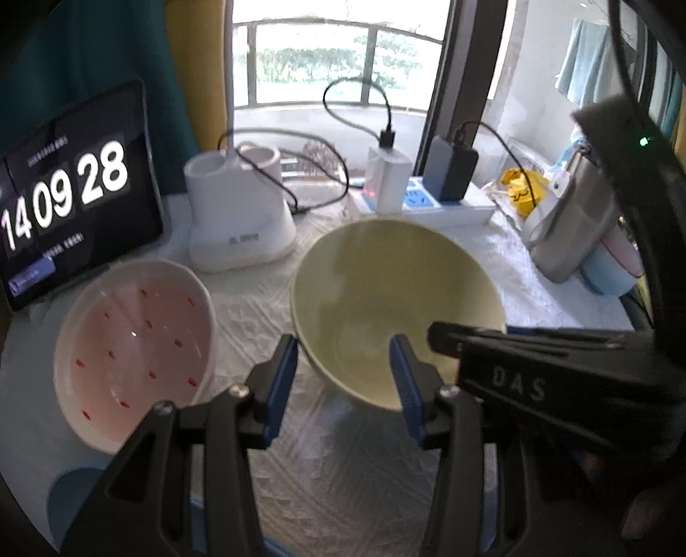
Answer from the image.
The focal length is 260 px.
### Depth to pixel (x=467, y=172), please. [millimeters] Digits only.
241

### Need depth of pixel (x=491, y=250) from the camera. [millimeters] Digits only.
264

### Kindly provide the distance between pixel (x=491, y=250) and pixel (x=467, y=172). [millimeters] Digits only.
91

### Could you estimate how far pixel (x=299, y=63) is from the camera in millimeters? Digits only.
1215

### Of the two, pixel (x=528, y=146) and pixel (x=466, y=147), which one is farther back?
pixel (x=528, y=146)

